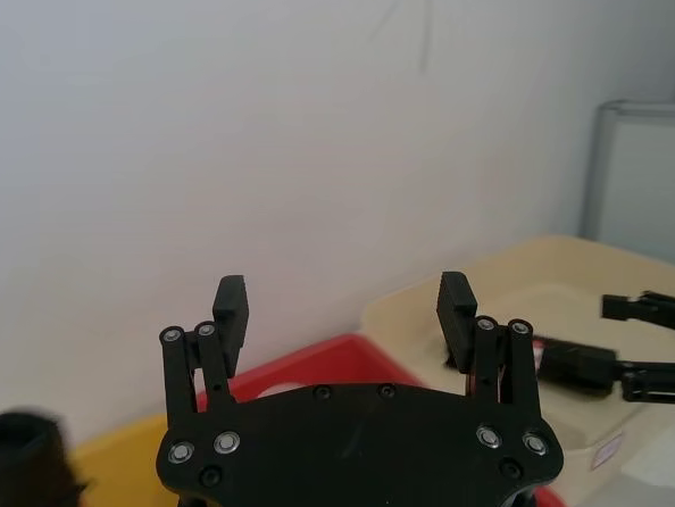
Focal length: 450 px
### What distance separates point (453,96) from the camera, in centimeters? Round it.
around 53 centimeters

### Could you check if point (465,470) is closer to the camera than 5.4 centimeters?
no

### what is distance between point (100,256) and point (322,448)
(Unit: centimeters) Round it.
around 34 centimeters

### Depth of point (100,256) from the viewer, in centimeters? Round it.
around 38 centimeters

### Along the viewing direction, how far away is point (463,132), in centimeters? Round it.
around 56 centimeters

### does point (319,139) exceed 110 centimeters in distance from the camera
no

